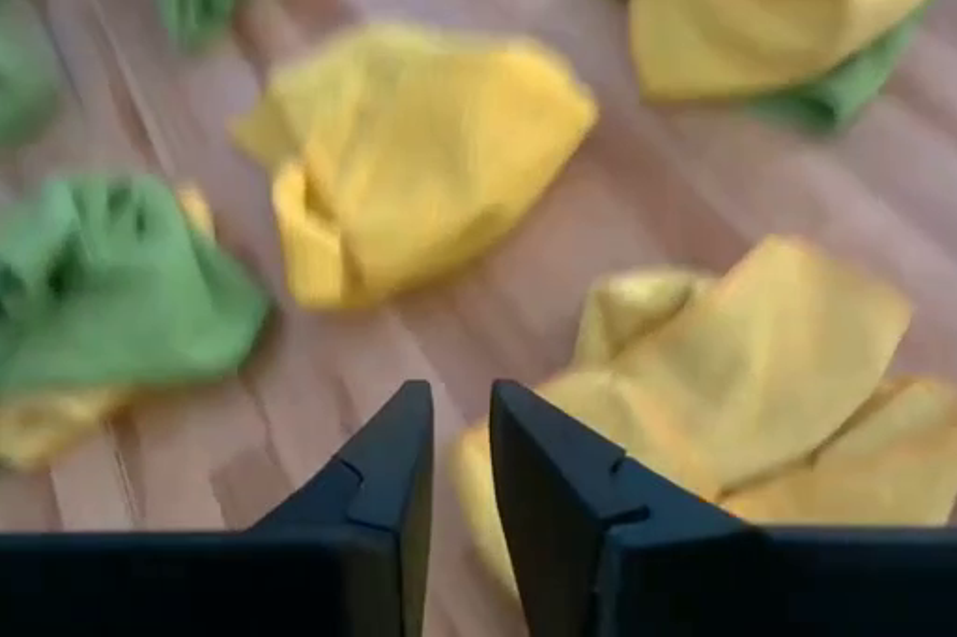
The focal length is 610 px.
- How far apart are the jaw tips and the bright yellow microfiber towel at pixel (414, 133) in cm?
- 22.4 centimetres
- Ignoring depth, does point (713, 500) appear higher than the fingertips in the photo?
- no
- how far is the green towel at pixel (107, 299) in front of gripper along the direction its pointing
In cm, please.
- 20.8 centimetres
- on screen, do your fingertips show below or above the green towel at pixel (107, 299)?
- below
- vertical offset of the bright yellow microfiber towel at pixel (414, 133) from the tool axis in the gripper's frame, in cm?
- 2.8 centimetres up
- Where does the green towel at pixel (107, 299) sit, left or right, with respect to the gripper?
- left
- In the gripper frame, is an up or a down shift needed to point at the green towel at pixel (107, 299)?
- down
